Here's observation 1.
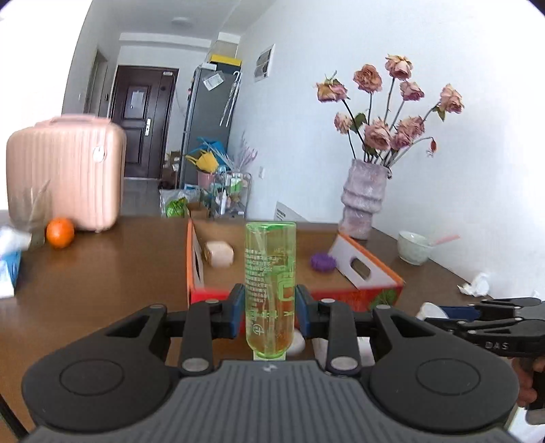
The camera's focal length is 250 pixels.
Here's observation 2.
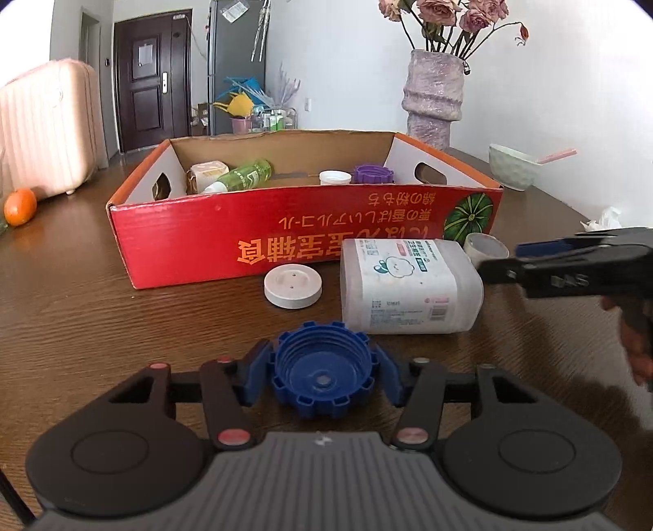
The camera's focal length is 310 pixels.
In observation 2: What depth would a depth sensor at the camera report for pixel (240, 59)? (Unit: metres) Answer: 2.327 metres
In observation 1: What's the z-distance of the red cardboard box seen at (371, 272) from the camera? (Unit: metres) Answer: 0.445 metres
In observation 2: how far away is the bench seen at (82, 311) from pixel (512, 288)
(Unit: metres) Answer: 0.361 metres
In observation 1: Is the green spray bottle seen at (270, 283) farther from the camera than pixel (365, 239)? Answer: No
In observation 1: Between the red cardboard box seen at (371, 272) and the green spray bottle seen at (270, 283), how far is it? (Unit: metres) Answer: 0.368 metres
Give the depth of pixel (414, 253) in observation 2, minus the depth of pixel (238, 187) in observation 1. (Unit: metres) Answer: -1.910 metres
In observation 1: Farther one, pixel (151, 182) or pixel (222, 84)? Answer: Pixel (151, 182)
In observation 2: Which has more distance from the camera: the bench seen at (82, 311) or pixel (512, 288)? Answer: Pixel (512, 288)
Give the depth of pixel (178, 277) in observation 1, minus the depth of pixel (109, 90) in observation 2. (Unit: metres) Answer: -2.480 metres
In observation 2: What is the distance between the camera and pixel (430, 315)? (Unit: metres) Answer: 0.166 metres
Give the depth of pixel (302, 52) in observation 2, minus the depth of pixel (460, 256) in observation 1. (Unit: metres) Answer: 1.031 metres
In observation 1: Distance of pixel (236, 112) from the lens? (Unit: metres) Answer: 2.803 metres
